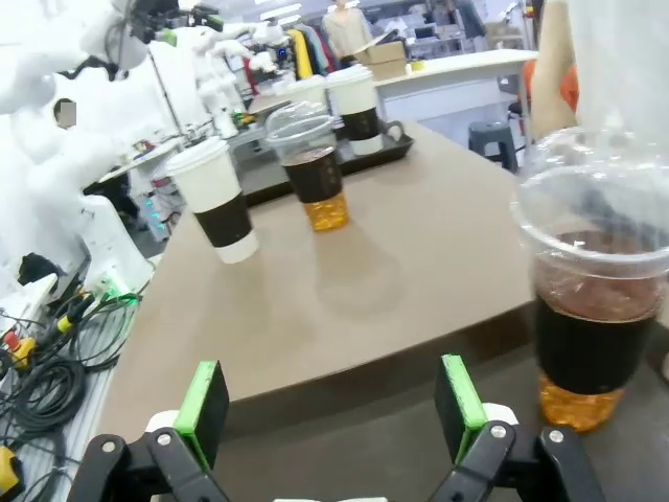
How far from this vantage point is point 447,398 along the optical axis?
0.116 metres

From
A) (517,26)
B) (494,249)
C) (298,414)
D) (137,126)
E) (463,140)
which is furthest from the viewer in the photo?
(517,26)

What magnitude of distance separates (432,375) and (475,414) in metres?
0.179

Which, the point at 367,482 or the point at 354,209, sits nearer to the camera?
the point at 367,482

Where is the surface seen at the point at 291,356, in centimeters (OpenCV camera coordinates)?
(-4.1, 8.8, 34.2)

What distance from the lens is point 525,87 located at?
2044 mm

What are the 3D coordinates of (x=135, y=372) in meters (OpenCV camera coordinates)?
(-0.228, 0.127, 0.377)

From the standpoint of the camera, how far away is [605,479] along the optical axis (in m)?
0.159

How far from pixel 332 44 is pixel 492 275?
4412mm

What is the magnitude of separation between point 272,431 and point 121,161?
258.0 cm

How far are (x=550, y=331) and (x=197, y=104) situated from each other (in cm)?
291.6

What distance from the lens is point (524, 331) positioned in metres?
0.270

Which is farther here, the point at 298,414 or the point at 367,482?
the point at 298,414

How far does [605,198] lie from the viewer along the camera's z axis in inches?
4.69

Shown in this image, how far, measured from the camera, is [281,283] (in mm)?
448

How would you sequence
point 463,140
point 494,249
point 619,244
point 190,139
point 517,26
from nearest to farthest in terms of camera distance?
1. point 619,244
2. point 494,249
3. point 190,139
4. point 463,140
5. point 517,26

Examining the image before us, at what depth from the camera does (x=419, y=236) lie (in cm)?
45.1

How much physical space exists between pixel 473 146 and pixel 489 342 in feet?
7.500

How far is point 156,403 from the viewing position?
0.330 metres

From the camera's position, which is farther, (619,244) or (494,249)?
(494,249)

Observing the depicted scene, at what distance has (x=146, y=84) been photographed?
225.3cm

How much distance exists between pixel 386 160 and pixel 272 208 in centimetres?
23.0

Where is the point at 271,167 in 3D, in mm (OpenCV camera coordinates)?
(-151, -220, 863)
